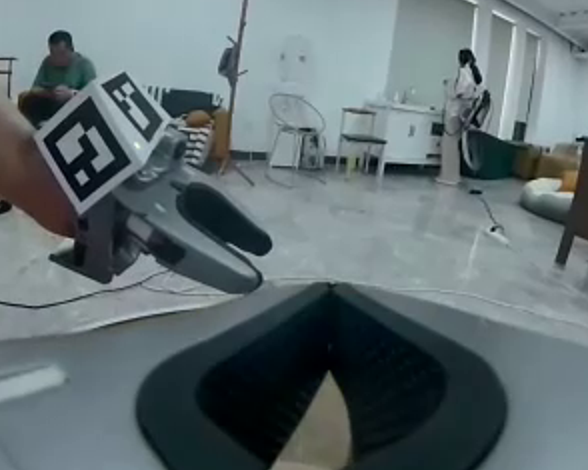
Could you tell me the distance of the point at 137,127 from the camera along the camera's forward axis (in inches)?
7.06

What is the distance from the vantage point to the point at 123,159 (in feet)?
0.54

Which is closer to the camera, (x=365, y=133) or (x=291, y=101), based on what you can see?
(x=291, y=101)

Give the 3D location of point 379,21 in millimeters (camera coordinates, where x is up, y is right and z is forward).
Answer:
(2396, 950, 2730)

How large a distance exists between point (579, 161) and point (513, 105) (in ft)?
5.15

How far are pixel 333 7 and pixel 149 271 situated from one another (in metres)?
3.04

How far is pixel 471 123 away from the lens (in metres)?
2.72

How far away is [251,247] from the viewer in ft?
0.92

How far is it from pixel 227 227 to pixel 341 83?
321.6 centimetres

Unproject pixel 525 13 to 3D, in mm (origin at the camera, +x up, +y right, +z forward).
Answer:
(3335, 3749, 3067)

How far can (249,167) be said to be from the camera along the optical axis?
2.90m

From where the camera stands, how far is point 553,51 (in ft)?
11.38

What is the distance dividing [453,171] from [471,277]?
209.9 cm

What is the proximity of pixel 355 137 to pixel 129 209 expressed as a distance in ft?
9.12

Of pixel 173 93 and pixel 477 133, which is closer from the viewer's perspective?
pixel 173 93

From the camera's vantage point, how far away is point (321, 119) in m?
3.02

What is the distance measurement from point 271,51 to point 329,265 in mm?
2367

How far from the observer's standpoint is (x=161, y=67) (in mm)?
2503

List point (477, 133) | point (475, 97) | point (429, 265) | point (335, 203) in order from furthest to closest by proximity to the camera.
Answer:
point (477, 133)
point (475, 97)
point (335, 203)
point (429, 265)

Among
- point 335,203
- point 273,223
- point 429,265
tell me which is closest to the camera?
point 429,265

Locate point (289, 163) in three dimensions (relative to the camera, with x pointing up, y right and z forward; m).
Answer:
(0.714, -0.058, 2.981)

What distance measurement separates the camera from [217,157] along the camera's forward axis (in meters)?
2.44

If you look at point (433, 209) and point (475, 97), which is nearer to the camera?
point (433, 209)
